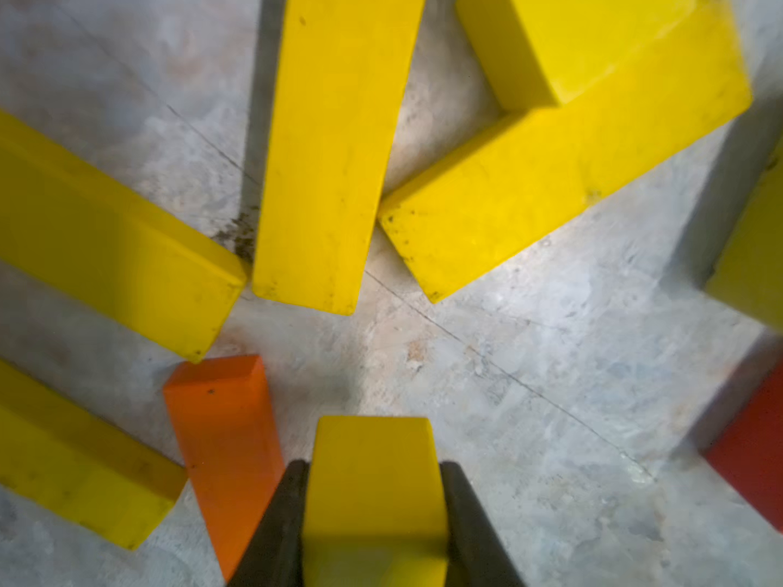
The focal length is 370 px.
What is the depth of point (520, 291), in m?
0.119
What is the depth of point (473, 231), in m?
0.097
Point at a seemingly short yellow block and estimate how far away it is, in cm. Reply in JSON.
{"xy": [374, 498], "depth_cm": 6.9}
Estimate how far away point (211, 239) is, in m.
0.110
